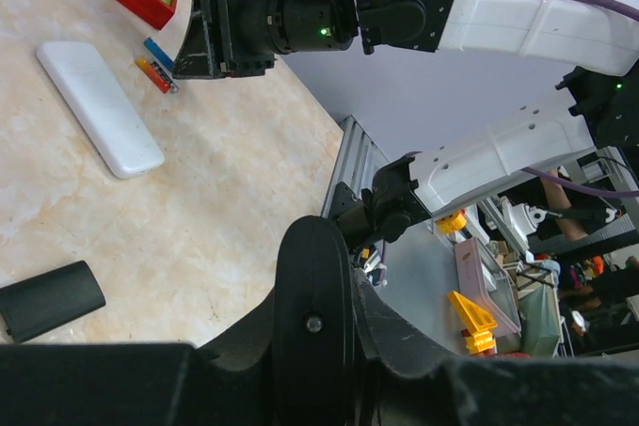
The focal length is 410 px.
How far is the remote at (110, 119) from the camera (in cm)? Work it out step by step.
Actual size ≈ 13.5 cm
Endpoints: (59, 41), (144, 172)
Apparent size = sqrt((144 - 59)^2 + (172 - 41)^2) = 156 px
Depth = focal length * actual size / apparent size = 410 * 13.5 / 156 = 35.5 cm
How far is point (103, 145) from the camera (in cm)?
35.6
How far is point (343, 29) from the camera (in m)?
0.36
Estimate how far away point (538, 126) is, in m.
0.43
